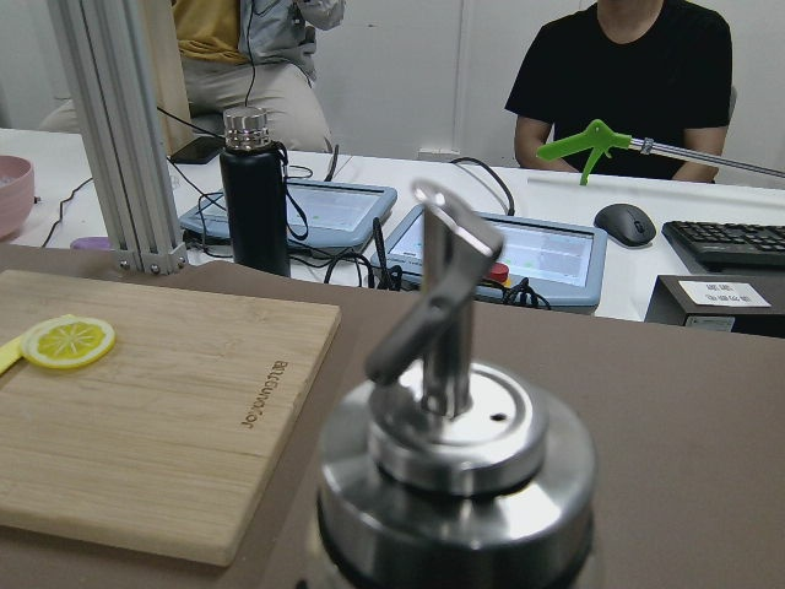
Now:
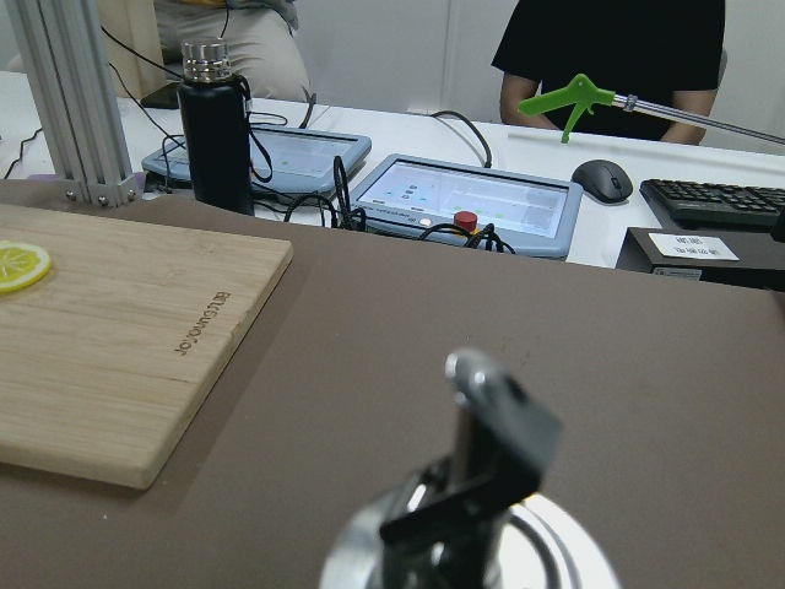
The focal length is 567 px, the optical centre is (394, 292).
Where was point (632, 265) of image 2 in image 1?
[664, 313]
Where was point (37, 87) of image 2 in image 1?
[96, 167]
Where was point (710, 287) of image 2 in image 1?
[743, 338]
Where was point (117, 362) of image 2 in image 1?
[188, 437]
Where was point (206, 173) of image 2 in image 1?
[247, 235]
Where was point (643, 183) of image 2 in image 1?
[665, 225]
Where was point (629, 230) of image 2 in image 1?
[659, 278]
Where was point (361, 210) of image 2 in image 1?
[397, 266]
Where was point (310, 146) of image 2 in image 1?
[339, 199]
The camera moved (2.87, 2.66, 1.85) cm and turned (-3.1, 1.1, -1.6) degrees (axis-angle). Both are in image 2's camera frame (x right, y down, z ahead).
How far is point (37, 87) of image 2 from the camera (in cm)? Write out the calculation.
In image 1: (96, 167)
Lens distortion: small
Corrected for the turn = (96, 167) rotated by (3.1, -1.1, 1.6) degrees = (82, 124)
Disparity in x = 82 - 37 = 45 px
Pixels from centre = 82 - 394 = -312 px
Depth = (focal length × move right - pixels from centre × move ahead) / disparity = (567 × 2.87 - (-312) × 1.85) / 45 = (1627.29 - (-577.2)) / 45 = 2204.49 / 45 = 49.0 cm
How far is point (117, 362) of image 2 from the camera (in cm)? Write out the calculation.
In image 1: (188, 437)
Lens distortion: small
Corrected for the turn = (188, 437) rotated by (3.1, -1.1, 1.6) degrees = (175, 400)
Disparity in x = 175 - 117 = 58 px
Pixels from centre = 175 - 394 = -219 px
Depth = (focal length × move right - pixels from centre × move ahead) / disparity = (567 × 2.87 - (-219) × 1.85) / 58 = (1627.29 - (-405.15)) / 58 = 2032.44 / 58 = 35.0 cm
